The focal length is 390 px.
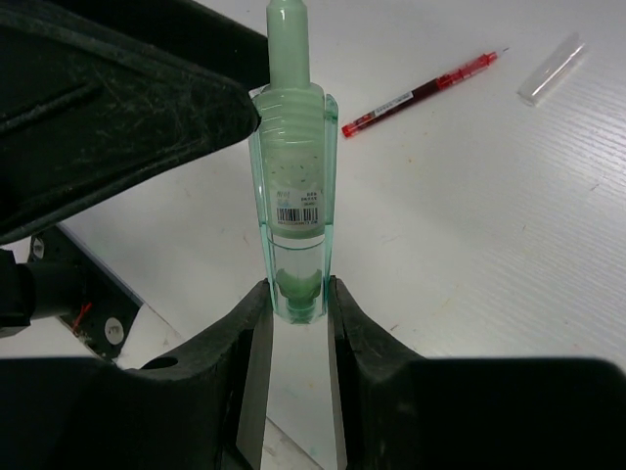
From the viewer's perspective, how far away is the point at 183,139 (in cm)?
9.4

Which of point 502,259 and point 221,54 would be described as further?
point 502,259

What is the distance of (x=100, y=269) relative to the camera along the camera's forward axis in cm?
43.9

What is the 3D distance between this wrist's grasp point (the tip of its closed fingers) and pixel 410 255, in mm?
154

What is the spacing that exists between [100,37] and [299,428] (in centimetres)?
32.2

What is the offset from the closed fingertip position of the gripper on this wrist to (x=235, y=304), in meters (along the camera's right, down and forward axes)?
(-0.069, 0.042, 0.209)

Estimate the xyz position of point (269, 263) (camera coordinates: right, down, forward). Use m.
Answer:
(-0.016, 0.009, 0.139)

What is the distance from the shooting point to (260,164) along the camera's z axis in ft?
0.39

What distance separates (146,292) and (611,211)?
16.11 inches

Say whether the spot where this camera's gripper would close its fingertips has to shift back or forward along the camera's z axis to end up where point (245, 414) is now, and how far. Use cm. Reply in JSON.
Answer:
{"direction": "back", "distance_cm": 6.2}

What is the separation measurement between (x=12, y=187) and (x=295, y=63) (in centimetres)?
8.0

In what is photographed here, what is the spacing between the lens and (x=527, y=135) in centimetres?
24.8

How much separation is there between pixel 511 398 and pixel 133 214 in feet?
1.46

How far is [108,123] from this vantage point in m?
0.09

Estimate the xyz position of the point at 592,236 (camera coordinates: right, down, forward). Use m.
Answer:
(0.169, -0.001, 0.233)

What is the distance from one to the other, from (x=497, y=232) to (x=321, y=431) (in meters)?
0.21

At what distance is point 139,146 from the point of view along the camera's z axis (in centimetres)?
9.4

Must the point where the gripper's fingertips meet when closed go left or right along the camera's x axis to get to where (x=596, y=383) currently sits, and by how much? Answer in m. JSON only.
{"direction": "right", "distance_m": 0.029}

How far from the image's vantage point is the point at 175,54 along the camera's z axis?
12.2 centimetres

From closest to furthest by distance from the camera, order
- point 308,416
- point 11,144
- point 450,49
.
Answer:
1. point 11,144
2. point 450,49
3. point 308,416

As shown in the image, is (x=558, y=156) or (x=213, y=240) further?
(x=213, y=240)

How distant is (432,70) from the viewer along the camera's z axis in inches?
10.78

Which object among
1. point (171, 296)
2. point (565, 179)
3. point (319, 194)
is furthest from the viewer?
point (171, 296)

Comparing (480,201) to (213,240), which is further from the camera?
(213,240)

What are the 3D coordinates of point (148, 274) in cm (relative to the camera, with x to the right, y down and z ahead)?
(-17.8, 3.9, 41.0)

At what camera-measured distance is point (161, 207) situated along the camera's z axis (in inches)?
15.72

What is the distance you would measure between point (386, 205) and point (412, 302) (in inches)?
2.91
